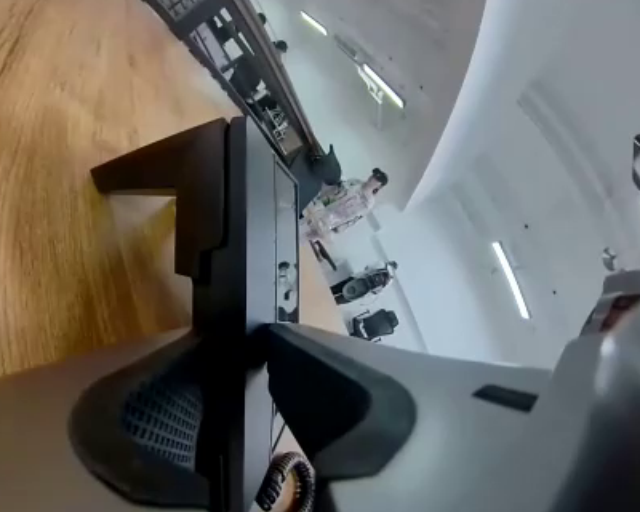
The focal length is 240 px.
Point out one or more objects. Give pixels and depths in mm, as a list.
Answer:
- telephone handset (221, 263): 91 mm

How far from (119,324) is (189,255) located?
60mm

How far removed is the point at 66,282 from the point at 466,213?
5459 millimetres

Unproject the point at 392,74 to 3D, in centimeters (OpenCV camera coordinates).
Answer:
(155.4, -319.1, 382.0)

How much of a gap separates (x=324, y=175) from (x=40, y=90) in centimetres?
150.5

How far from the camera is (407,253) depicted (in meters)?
4.71

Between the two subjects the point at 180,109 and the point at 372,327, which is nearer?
the point at 180,109

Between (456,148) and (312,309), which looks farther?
(456,148)

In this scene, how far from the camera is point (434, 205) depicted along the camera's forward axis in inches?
184.83

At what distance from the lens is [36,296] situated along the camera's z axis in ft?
0.17

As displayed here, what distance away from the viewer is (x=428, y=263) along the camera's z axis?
469.8 centimetres

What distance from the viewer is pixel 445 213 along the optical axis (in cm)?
468.8

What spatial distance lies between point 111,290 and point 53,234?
0.04 m

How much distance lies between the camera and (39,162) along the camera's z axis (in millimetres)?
60

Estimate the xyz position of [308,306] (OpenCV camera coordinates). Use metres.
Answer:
(-0.021, 0.100, 0.490)

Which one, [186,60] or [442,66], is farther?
[442,66]

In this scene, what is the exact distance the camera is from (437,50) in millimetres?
2743

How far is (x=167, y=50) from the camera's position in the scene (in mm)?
289
